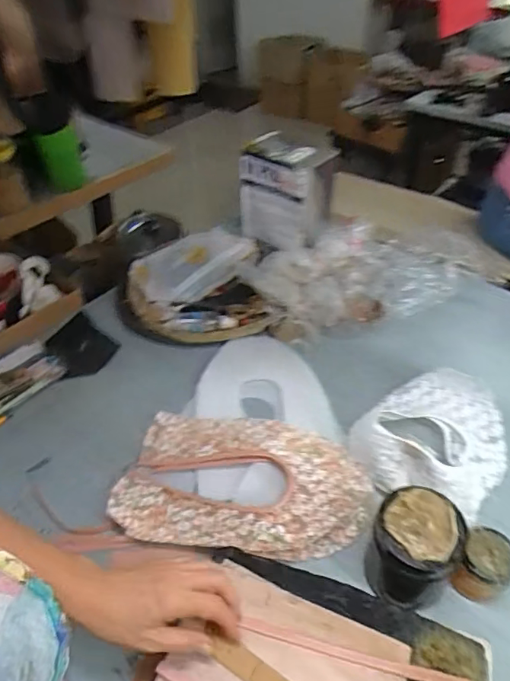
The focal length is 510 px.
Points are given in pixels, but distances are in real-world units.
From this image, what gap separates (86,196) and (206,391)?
0.803 meters

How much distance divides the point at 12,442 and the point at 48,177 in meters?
0.796

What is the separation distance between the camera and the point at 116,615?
455mm

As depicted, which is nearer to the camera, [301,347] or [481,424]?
[481,424]

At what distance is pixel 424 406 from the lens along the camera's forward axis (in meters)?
0.740

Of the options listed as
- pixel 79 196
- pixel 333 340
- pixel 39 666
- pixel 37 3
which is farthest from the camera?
pixel 79 196

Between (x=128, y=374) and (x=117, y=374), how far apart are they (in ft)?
0.059

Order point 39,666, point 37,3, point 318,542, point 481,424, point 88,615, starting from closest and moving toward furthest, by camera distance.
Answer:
point 39,666 → point 88,615 → point 37,3 → point 318,542 → point 481,424

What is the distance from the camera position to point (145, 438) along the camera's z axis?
734 mm

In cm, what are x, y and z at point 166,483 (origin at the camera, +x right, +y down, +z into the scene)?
(-11.9, 19.1, 68.2)

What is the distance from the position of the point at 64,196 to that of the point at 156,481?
3.104ft

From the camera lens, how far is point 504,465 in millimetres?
671

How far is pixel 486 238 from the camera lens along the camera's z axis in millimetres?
1412

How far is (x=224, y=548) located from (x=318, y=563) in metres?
0.114

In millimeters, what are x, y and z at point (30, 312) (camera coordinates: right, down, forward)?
(-407, -50, 922)

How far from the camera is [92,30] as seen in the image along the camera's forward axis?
511 millimetres

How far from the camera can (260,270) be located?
34.59 inches

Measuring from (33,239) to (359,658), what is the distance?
1.251 meters

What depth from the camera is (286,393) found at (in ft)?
2.617

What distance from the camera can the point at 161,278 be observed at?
943mm

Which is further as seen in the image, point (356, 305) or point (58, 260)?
point (58, 260)

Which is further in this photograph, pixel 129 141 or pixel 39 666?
pixel 129 141

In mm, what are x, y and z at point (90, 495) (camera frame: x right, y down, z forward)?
(-219, 207, 679)
